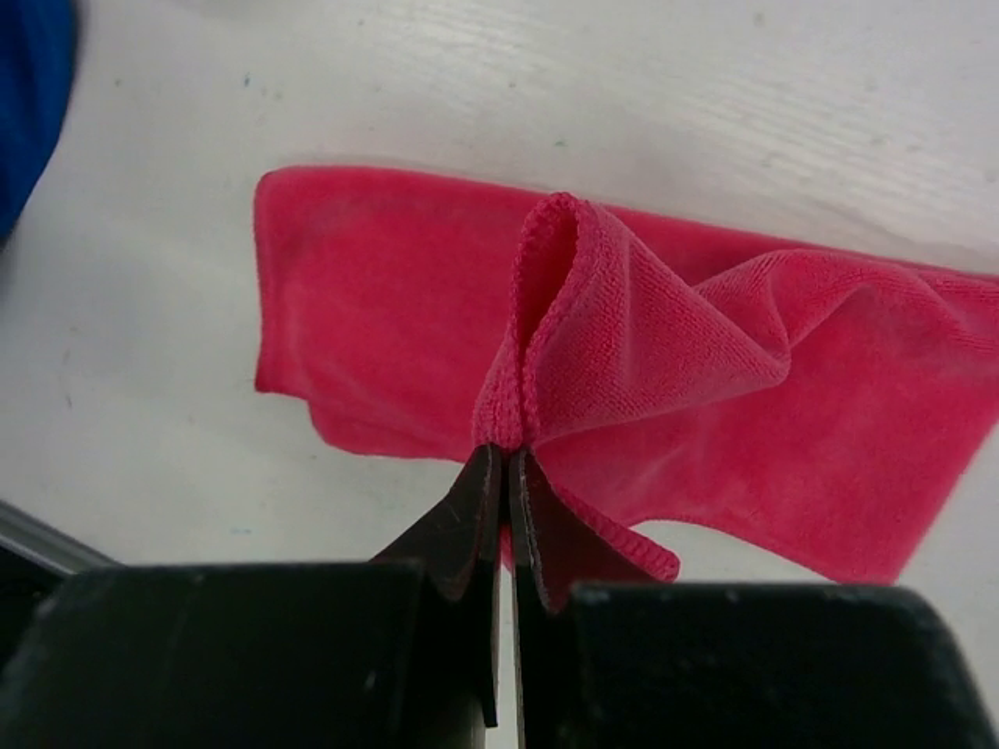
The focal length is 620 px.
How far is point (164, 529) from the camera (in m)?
0.420
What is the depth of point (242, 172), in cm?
31.2
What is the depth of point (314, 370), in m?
0.334
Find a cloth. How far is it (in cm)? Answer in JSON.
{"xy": [789, 397], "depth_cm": 26.8}
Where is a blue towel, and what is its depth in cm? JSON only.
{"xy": [39, 58], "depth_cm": 31.4}
